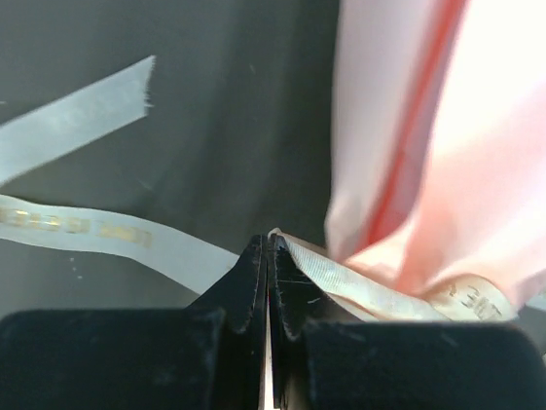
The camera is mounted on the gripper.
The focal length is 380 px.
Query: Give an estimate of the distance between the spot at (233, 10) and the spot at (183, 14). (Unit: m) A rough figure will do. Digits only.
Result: 0.03
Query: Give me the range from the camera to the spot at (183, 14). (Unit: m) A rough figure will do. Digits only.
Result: 0.20
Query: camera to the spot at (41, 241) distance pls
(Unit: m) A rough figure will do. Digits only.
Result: 0.21
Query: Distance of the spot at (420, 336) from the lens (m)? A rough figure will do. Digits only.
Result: 0.03
